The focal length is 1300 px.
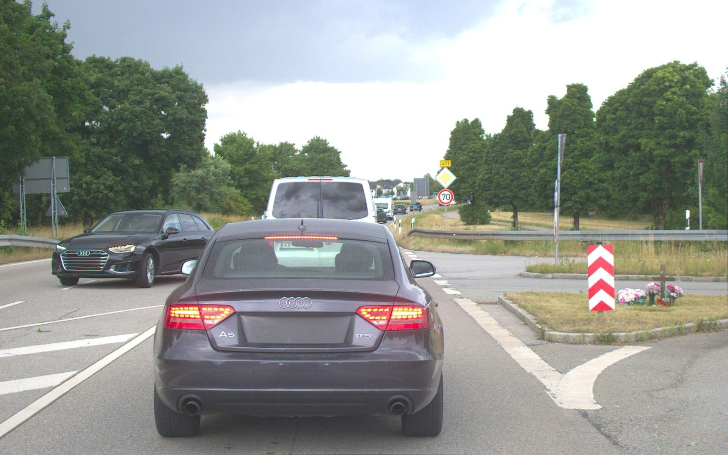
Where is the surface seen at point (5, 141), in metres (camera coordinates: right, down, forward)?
(-10.99, -2.48, 40.04)

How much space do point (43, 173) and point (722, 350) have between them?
38.4 metres

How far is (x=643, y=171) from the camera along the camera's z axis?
6763cm

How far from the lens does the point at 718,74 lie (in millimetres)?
67560

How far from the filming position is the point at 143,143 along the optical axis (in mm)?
72570

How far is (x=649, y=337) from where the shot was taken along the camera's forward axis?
14.0m

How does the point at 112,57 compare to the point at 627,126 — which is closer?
the point at 627,126

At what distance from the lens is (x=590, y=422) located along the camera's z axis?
907 centimetres

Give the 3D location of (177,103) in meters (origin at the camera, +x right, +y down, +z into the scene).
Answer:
(-10.39, -6.72, 73.44)

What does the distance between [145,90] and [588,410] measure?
2580 inches

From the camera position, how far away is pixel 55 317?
680 inches

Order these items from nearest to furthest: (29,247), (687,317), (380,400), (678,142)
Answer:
(380,400)
(687,317)
(29,247)
(678,142)

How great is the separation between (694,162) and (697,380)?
186 ft

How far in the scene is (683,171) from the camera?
68935 mm

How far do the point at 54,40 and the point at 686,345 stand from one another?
44.2m

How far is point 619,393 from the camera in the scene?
34.1ft

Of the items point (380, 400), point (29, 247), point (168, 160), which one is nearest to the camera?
point (380, 400)

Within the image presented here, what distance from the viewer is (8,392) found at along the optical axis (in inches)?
407

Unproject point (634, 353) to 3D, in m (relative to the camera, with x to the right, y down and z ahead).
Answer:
(2.78, 1.32, 13.26)

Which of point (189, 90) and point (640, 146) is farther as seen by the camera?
point (189, 90)

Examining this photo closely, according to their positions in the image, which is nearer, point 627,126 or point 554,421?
point 554,421

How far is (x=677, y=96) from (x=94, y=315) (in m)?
53.6

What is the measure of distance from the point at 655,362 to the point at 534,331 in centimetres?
287
